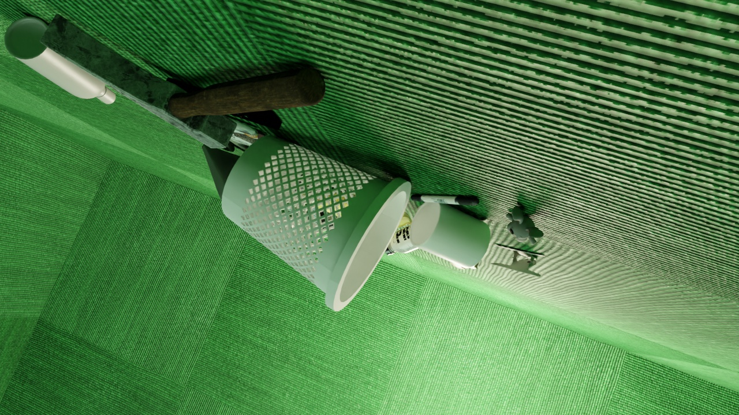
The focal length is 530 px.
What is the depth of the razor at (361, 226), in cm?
93.9
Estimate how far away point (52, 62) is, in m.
0.669
